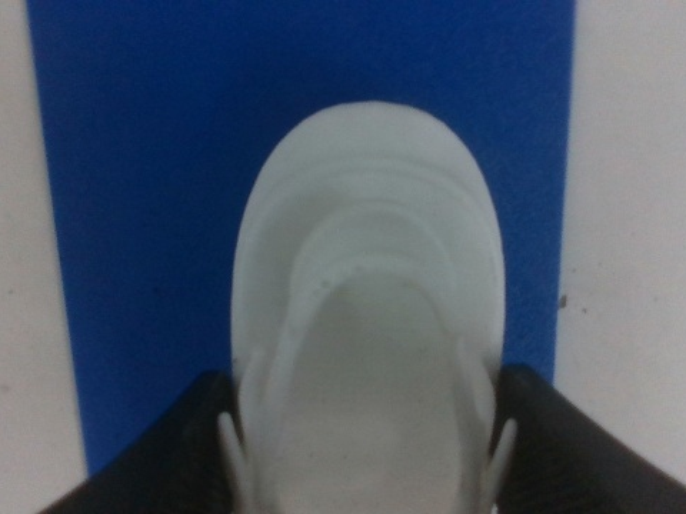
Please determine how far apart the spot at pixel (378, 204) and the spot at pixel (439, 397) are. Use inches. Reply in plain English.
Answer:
I get 1.5 in.
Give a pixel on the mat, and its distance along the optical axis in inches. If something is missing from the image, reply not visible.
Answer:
(142, 214), 5.1 in
